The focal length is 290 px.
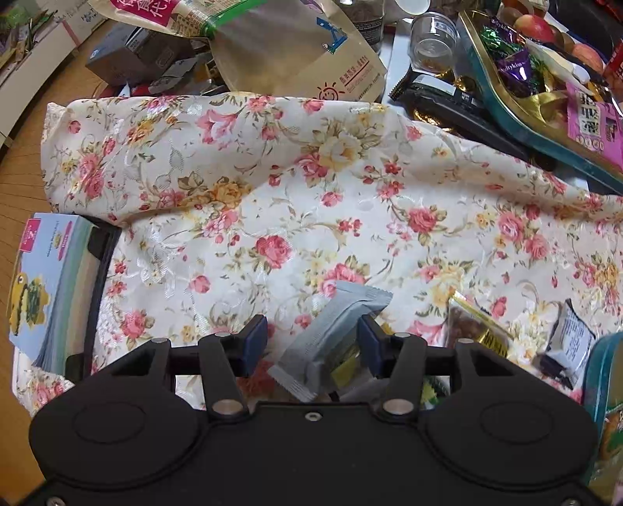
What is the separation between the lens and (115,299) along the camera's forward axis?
0.623 ft

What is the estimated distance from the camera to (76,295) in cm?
17.3

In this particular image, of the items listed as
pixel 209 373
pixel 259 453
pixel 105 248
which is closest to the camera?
pixel 259 453

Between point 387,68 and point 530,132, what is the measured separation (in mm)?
151

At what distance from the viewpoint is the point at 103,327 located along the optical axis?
182 mm

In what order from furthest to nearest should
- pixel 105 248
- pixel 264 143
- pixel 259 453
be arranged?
pixel 105 248, pixel 264 143, pixel 259 453

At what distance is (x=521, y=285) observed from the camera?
0.179m

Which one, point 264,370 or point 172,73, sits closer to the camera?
point 264,370

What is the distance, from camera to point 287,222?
8.11 inches

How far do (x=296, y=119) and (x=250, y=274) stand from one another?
106 millimetres

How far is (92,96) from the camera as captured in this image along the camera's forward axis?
9.65 inches

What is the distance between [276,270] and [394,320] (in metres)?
0.085

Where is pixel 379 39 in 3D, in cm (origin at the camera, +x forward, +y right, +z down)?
(24.3, 6.9, -22.8)

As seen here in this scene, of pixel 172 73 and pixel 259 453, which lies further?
pixel 172 73

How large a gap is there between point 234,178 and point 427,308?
0.517ft

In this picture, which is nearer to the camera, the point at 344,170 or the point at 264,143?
the point at 264,143

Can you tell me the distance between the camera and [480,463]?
0.123 feet

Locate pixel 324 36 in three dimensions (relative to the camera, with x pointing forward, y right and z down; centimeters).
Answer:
(17.4, 0.8, -16.4)

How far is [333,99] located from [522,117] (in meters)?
0.147

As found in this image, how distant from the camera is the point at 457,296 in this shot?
180 millimetres

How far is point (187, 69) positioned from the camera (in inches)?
8.50

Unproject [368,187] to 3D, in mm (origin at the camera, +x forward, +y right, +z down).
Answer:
(207, 40, -48)

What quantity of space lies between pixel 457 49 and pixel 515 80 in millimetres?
87
